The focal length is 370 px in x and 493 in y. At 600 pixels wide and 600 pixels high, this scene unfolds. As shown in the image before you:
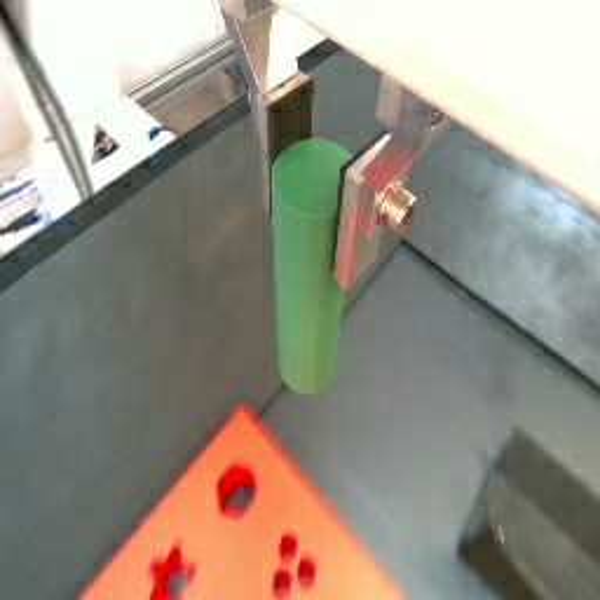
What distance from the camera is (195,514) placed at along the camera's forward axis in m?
0.309

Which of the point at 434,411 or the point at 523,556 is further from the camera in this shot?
the point at 434,411

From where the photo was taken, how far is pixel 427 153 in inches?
19.70

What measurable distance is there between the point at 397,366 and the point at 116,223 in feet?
1.048

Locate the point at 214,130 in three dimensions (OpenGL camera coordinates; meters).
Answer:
(-0.079, 0.131, -0.370)

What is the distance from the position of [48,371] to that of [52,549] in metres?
0.108

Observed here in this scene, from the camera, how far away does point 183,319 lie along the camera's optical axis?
0.351 metres

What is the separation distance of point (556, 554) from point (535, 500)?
0.035 metres

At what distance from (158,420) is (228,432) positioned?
65mm

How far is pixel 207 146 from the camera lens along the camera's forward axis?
366mm

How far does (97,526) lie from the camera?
0.309m

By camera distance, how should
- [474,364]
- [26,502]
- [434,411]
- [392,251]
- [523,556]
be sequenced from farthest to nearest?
[392,251] > [474,364] > [434,411] > [523,556] > [26,502]

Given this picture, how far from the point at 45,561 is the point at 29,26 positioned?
361mm

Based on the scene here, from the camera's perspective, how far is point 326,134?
0.441 metres

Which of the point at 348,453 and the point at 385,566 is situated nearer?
the point at 385,566

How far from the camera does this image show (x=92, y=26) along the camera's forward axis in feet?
1.271

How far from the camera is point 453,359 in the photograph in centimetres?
43.7

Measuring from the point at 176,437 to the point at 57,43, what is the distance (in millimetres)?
318

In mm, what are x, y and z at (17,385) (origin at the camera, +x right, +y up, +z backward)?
(-212, -48, -279)

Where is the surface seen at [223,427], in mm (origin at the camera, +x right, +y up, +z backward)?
(-65, -88, -345)

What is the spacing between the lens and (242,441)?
33.9 cm

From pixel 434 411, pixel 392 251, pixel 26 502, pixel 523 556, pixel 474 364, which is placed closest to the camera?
pixel 26 502
